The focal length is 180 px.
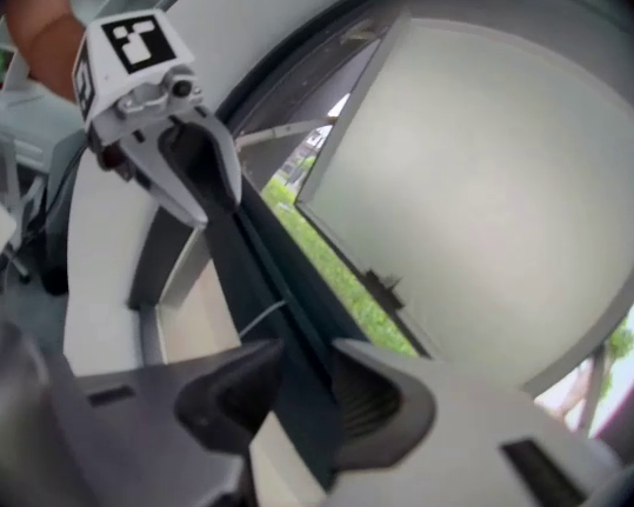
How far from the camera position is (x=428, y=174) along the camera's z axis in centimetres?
34.5

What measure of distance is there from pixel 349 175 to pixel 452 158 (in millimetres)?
270

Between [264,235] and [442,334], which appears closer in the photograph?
[264,235]

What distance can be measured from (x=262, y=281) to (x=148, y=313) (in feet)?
2.549

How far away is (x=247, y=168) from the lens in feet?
1.516

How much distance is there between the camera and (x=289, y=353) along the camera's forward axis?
12.9 cm

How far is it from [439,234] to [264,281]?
36.3 cm

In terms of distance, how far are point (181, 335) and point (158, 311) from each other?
153 mm

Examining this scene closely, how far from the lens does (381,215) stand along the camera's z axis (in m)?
0.428

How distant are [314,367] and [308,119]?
23.03 inches

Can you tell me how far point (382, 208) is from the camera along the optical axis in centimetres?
42.6

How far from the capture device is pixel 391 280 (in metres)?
0.395

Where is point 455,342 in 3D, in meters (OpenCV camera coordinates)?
(0.296, 0.187, 0.301)

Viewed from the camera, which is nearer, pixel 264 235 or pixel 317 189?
pixel 264 235

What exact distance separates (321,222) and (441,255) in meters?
0.340

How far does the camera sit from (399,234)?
1.304 feet

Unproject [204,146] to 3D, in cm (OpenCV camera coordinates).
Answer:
(-10.9, -10.6, 13.8)

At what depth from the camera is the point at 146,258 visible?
1.409 ft

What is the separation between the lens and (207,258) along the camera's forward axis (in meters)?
0.624

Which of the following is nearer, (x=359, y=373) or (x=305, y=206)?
(x=359, y=373)

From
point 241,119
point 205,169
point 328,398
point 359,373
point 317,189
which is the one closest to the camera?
point 359,373

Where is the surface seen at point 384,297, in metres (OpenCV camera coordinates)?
(0.157, 0.101, 0.395)

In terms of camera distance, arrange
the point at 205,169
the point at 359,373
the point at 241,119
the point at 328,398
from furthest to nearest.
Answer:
1. the point at 241,119
2. the point at 205,169
3. the point at 328,398
4. the point at 359,373
